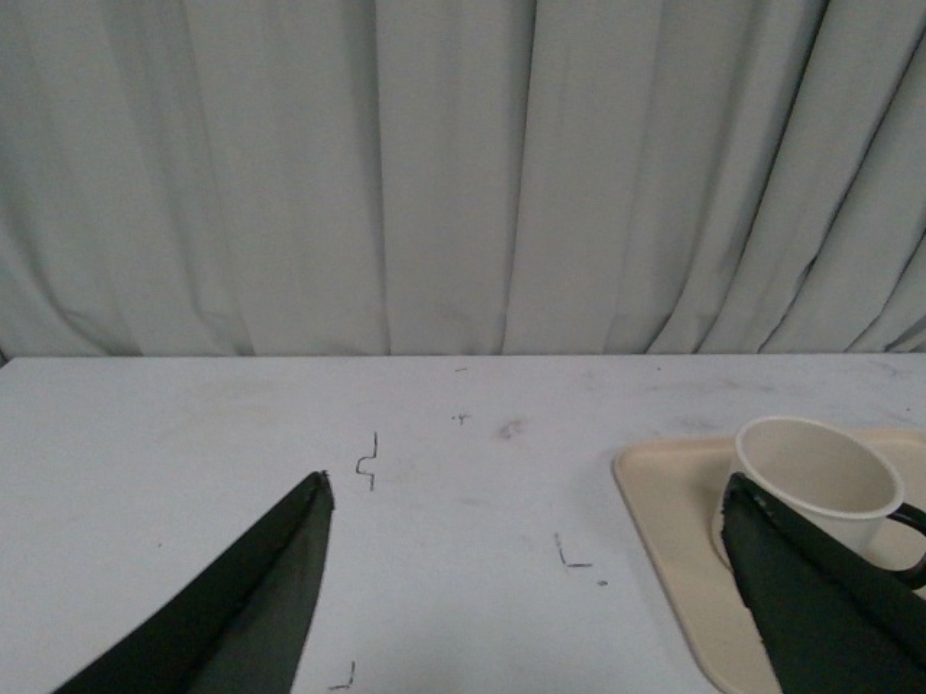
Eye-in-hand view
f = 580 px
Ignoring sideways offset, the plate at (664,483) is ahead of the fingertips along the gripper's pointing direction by 27.0 cm.
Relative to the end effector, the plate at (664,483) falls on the right.
